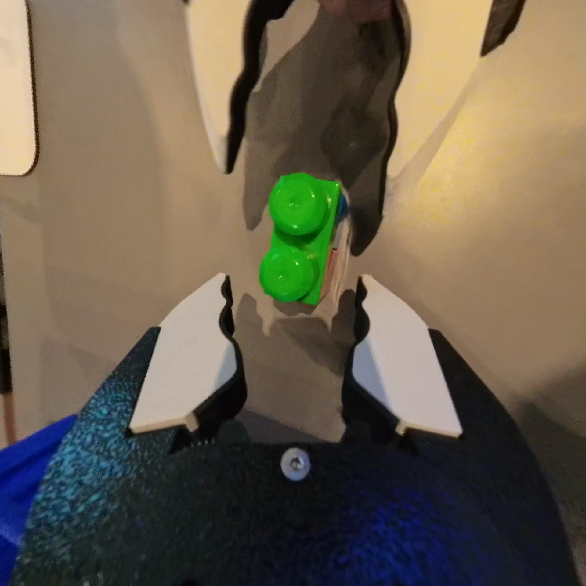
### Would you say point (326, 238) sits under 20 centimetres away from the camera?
Yes

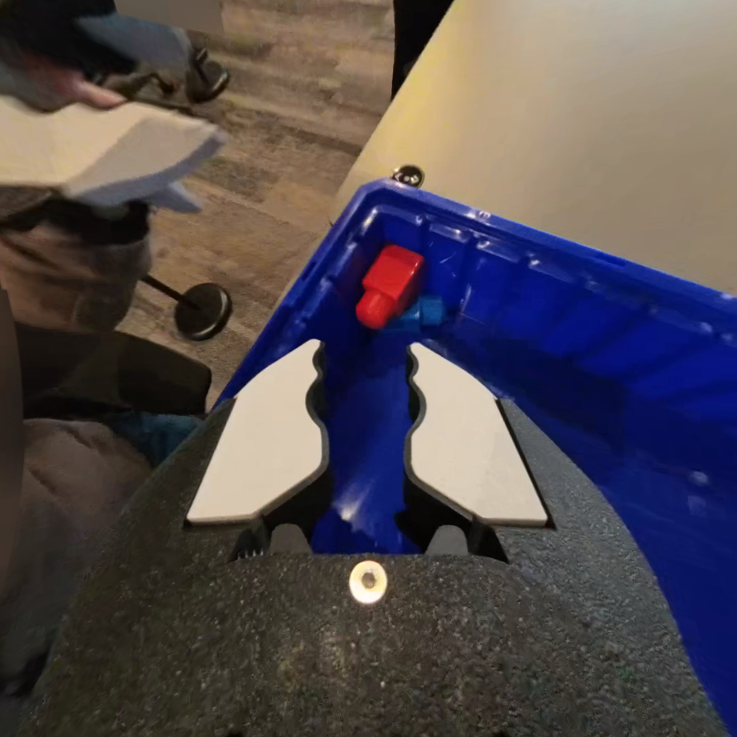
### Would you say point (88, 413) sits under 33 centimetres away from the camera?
No

